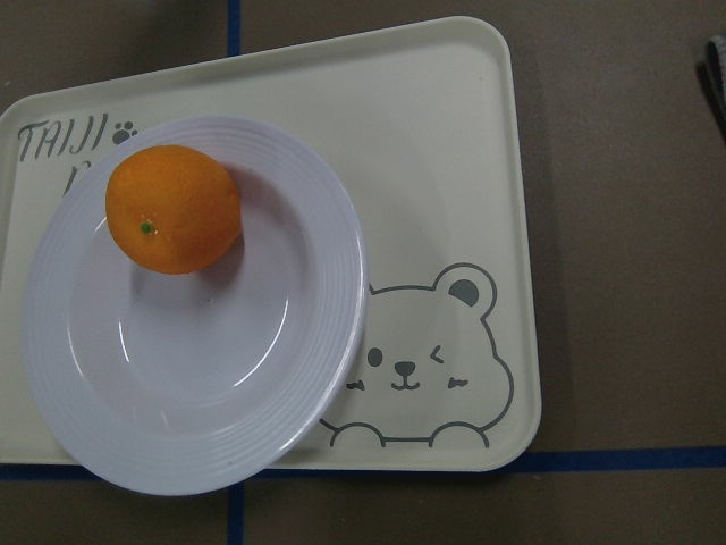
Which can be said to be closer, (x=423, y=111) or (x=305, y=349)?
(x=305, y=349)

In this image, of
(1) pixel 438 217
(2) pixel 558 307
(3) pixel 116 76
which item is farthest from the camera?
(3) pixel 116 76

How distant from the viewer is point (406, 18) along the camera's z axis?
0.34 metres

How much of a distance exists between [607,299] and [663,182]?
73mm

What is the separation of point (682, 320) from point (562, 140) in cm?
11.9

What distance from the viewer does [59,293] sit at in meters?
0.33

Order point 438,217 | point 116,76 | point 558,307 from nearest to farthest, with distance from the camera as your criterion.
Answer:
1. point 558,307
2. point 438,217
3. point 116,76

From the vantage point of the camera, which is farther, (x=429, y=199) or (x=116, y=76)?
(x=116, y=76)

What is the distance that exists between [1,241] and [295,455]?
270 millimetres

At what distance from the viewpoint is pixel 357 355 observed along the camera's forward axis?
0.30m

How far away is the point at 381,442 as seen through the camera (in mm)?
287

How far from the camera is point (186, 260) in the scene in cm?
29.5

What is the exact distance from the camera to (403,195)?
12.41 inches

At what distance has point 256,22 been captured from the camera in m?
0.37

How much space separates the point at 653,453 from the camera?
25.9 centimetres

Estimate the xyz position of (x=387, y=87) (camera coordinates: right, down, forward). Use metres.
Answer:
(0.015, -0.116, 0.333)

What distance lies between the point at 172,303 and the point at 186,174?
8.9cm

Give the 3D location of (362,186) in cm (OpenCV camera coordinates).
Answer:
(0.0, -5.2, 32.2)

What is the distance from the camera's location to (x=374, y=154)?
325 mm

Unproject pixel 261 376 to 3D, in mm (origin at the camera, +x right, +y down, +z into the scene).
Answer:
(-58, 61, 301)

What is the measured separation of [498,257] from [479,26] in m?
0.14

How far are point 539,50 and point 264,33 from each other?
185mm
